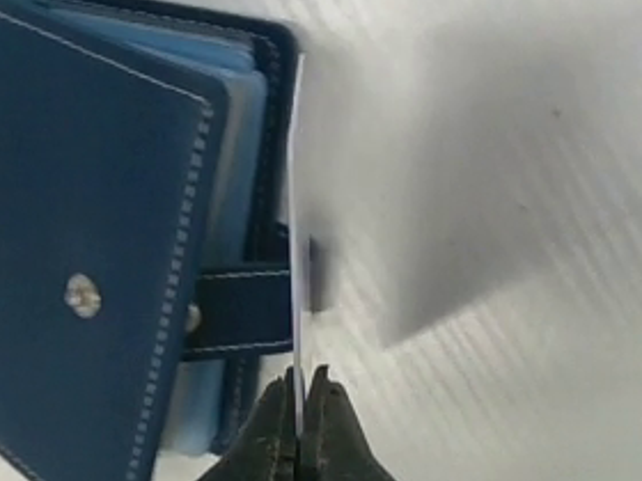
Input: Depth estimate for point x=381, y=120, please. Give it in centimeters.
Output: 18.7 centimeters or so.
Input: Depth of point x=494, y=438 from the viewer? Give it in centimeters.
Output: 20.1 centimeters or so.
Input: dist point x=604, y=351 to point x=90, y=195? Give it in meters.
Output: Best guess: 0.110 meters.
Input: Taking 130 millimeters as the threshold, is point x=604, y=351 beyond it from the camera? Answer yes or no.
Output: yes
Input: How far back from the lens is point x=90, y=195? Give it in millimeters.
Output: It's roughly 175 millimeters from the lens.
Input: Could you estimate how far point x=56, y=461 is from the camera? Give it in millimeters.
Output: 197 millimeters, roughly.
